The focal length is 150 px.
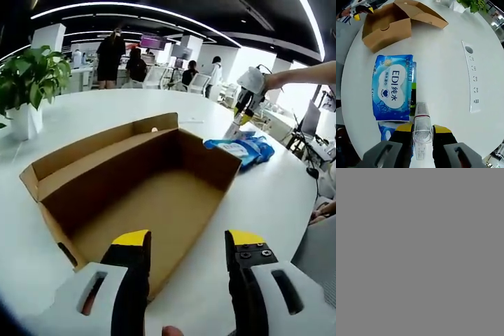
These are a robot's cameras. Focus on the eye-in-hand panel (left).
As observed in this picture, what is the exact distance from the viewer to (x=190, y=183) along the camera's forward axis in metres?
0.312

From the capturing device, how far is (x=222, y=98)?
161.48 inches

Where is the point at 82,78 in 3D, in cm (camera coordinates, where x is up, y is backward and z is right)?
(177.1, -223.7, -183.3)

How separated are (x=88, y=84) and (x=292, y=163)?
347.6 centimetres

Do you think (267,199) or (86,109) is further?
(86,109)

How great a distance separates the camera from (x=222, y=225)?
0.243 metres

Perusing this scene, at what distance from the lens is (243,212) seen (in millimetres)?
272

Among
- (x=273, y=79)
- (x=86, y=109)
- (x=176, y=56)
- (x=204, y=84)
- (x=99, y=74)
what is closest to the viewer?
(x=273, y=79)

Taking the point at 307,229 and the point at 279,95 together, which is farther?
the point at 279,95

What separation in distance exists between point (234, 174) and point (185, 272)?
0.649 ft

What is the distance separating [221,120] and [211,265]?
2.305 feet

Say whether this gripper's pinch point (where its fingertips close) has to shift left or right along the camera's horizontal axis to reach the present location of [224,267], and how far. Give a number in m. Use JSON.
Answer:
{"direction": "right", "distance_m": 0.067}

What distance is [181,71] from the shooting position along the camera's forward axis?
338.7 centimetres

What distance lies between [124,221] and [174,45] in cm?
419.6

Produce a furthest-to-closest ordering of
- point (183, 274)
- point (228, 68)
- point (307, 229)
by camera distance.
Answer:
point (228, 68), point (307, 229), point (183, 274)

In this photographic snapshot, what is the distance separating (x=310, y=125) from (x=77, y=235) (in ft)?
3.902

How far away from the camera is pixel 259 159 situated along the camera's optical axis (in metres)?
0.432

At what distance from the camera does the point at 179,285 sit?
0.155 metres

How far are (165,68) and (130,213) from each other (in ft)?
9.209

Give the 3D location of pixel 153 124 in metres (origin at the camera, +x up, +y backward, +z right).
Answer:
(0.109, -0.359, -0.038)

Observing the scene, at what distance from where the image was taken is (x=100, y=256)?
16.8 cm

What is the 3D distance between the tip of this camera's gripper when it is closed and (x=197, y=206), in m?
0.150

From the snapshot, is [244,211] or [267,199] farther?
[267,199]

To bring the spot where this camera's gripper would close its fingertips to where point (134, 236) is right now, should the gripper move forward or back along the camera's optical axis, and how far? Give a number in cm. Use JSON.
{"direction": "back", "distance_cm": 2.6}

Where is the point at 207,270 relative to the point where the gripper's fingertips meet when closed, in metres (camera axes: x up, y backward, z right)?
(-0.105, -0.052, 0.037)

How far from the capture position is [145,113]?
578 mm

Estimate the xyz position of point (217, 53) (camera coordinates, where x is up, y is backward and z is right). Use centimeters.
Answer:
(487.2, -461.5, 187.7)
